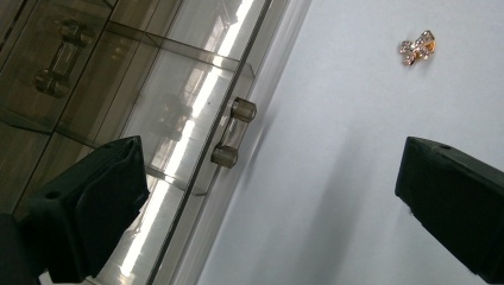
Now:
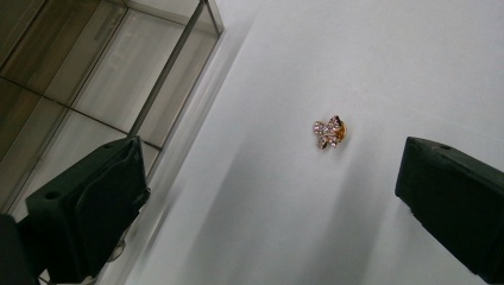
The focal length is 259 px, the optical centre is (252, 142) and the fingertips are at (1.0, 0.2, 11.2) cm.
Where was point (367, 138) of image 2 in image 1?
[450, 53]
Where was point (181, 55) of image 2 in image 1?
out of view
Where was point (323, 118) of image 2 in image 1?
[408, 38]
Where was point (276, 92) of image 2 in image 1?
[359, 19]
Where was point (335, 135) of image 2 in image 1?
[426, 49]
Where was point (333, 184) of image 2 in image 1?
[420, 96]
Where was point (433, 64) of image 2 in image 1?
out of view
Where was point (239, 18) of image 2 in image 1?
out of view
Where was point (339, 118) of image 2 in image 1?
[430, 31]
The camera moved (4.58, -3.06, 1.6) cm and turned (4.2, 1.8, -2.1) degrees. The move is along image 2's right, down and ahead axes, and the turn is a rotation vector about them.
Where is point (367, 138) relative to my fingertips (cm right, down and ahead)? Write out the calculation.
In image 1: (450, 53)
Lens distortion: small
With the camera's turn undone = (450, 53) rotated by (-4.2, -1.8, 2.1) degrees = (436, 82)
Shift in x = 436 - 367 = 69 px
Pixels from centre = 436 - 252 = 184 px
Depth = (focal length * move right - pixels from centre * move ahead) / shift = (259 * 4.58 - 184 * 1.6) / 69 = (1186.22 - 294.4) / 69 = 891.82 / 69 = 12.9 cm
Right of the camera = (x - centre x) * depth / focal length = (367 - 252) * 12.9 / 259 = 5.7 cm
Down from the camera = (y - centre y) * depth / focal length = (138 - 142) * 12.9 / 259 = -0.2 cm
From the fingertips = (right, down, depth) - fingertips = (5.7, -0.2, 12.9) - (1.0, 0.2, 11.2) = (4.7, -0.4, 1.7) cm
Between the fingers? no
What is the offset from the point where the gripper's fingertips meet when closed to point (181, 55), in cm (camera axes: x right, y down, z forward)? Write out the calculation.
In image 1: out of view, so can't triangulate
Depth ≈ 13.9 cm
Right of the camera = (x - centre x) * depth / focal length = (181 - 252) * 13.9 / 259 = -3.8 cm
Down from the camera = (y - centre y) * depth / focal length = (55 - 142) * 13.9 / 259 = -4.7 cm
From the fingertips = (right, down, depth) - fingertips = (-3.8, -4.7, 13.9) - (1.0, 0.2, 11.2) = (-4.8, -4.9, 2.7) cm
Between the fingers? no
